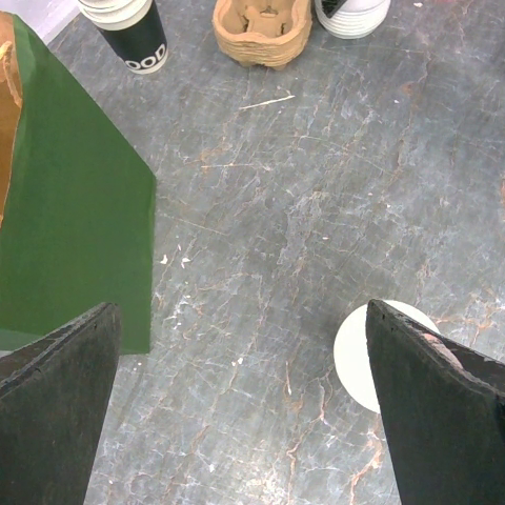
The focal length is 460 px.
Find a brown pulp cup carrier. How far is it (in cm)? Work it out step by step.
Pixel: (263, 26)
Opposite edges: (215, 34), (308, 34)
Span in the image = 308 - 215 = 93 px
Actual span ≈ 10.5 cm
Distance = focal length * actual span / span in the image = 460 * 10.5 / 93 = 51.9 cm
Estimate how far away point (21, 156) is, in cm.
27.5
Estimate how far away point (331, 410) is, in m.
0.46
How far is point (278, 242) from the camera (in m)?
0.51
